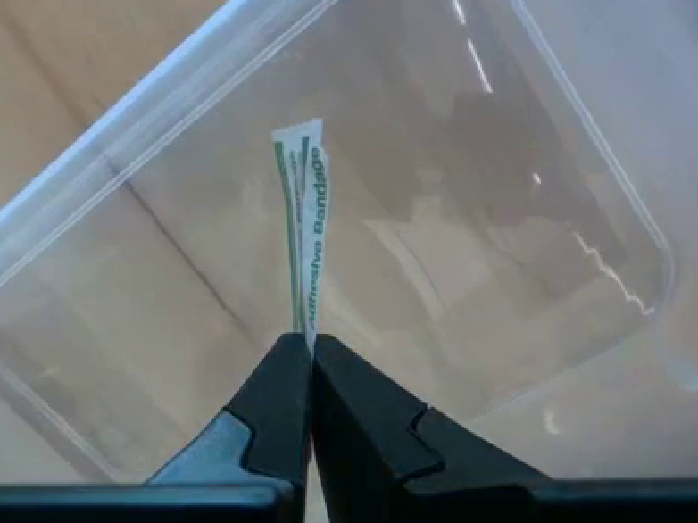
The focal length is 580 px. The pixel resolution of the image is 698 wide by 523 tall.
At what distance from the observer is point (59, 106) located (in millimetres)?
137

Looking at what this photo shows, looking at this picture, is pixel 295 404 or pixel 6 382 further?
pixel 6 382

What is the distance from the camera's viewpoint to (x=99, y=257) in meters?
0.153

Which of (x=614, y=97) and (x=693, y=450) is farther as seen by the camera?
(x=693, y=450)

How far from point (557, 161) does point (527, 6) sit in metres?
0.037

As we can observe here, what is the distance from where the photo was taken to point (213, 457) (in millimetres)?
61

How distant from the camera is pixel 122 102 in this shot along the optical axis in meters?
0.138

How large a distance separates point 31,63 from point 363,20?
81mm

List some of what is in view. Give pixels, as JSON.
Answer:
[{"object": "narrow pale green-and-white bandage strip", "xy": [304, 216]}]

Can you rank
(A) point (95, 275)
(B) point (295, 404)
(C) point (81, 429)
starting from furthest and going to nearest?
(C) point (81, 429), (A) point (95, 275), (B) point (295, 404)

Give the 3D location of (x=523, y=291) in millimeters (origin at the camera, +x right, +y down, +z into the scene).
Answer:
(45, 8, 161)

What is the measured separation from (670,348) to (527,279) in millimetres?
45

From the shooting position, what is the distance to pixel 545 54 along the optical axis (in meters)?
0.138

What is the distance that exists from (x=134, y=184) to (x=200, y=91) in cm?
3.0

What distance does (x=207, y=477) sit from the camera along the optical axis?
57 millimetres

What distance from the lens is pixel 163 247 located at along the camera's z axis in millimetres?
153

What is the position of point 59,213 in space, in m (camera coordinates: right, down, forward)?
(-0.078, -0.013, 0.148)

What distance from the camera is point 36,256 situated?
153mm
